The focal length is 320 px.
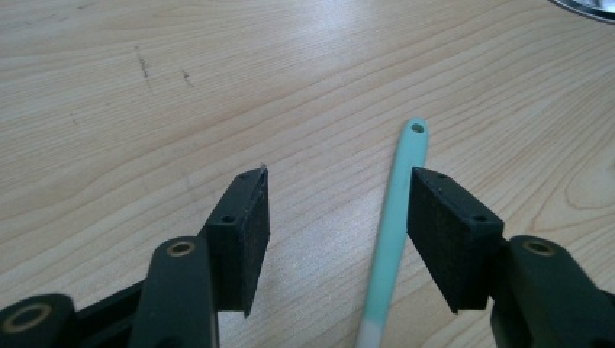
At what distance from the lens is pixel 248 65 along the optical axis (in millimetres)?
197

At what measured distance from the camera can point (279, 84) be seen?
0.190m

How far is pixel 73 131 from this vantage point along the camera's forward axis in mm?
168

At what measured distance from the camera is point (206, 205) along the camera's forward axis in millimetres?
151

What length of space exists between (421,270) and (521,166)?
0.086 m

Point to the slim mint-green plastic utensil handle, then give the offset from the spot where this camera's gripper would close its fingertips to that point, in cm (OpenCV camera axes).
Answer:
[395, 218], offset (3.2, 1.4, 3.6)

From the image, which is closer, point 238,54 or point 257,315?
point 257,315

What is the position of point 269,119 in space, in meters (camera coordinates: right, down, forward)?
(-0.022, -0.031, 0.177)

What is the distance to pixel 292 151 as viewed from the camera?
16.8 centimetres

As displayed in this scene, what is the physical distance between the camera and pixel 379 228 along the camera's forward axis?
149 mm

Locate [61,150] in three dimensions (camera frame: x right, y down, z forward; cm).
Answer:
(-12.8, -1.3, 16.3)

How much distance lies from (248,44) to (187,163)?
3.69 inches

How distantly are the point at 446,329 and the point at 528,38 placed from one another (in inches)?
8.34

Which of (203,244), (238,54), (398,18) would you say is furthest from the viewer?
(398,18)

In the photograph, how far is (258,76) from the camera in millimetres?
193

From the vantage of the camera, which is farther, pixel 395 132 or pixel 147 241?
pixel 395 132

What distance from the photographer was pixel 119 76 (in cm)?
18.8

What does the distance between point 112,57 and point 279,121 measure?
11.5cm
